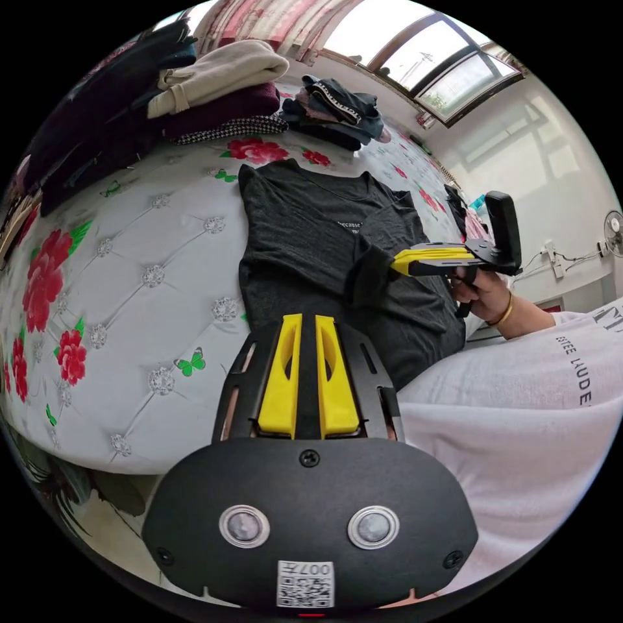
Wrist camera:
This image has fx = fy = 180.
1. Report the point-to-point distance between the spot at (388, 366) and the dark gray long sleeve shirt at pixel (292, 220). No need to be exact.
About 35cm.
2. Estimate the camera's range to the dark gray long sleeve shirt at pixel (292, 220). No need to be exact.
I'd estimate 34cm.
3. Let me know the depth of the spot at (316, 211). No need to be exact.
About 37cm.
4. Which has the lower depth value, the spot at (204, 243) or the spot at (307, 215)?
The spot at (204, 243), it seems.
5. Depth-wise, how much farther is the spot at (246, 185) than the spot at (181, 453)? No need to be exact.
I'd say 12cm.
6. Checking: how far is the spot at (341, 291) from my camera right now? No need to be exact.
It's about 34cm away.
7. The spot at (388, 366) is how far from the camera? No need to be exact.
Roughly 34cm.
